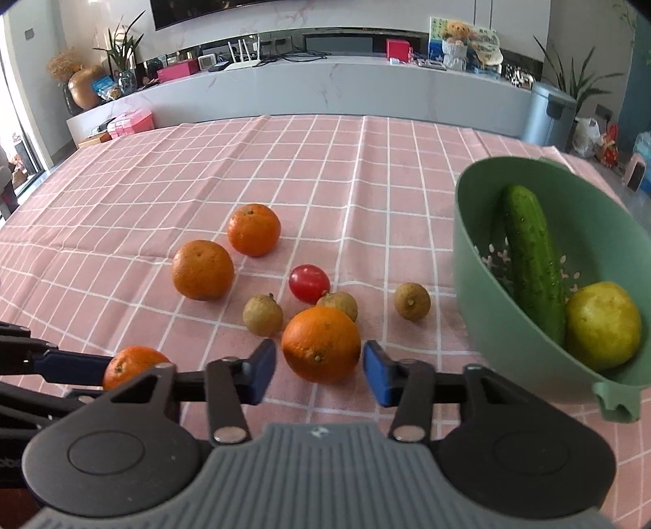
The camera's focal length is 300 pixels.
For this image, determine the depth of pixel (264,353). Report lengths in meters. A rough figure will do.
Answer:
0.12 m
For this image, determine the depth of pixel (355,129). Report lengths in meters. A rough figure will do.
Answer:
0.40 m
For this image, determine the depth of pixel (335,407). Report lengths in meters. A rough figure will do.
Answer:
0.16 m
